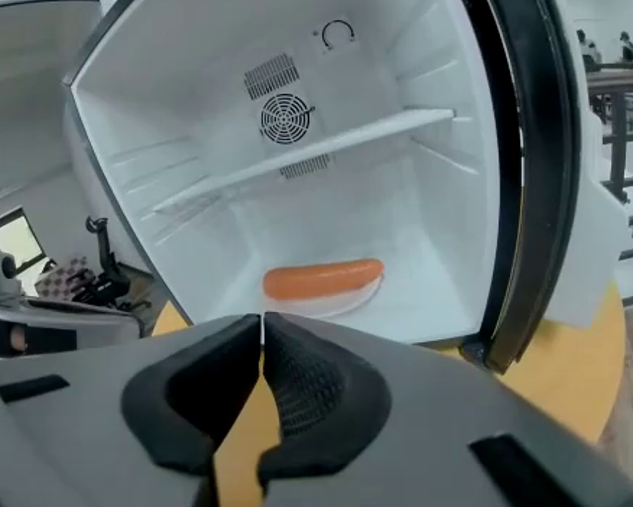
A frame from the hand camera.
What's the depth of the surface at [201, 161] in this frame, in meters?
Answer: About 0.344 m.
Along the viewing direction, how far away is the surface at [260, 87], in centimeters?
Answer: About 28.0 cm.
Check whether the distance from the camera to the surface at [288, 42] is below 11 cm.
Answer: No.
